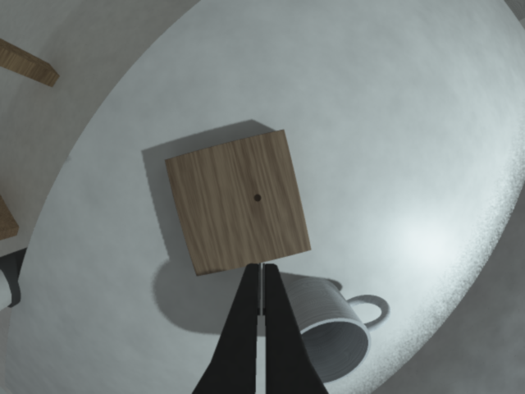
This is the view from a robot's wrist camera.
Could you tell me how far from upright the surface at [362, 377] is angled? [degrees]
90
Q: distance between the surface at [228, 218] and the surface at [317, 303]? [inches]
4.4
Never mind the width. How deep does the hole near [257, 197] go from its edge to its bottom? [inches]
0.2
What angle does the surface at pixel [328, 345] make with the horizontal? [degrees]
90
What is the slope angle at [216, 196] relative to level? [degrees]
0
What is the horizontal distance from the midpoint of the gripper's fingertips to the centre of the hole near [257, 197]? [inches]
1.0
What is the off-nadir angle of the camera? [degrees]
5
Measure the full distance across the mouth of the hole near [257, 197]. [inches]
0.3
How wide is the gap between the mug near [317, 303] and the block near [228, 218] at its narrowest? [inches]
1.5
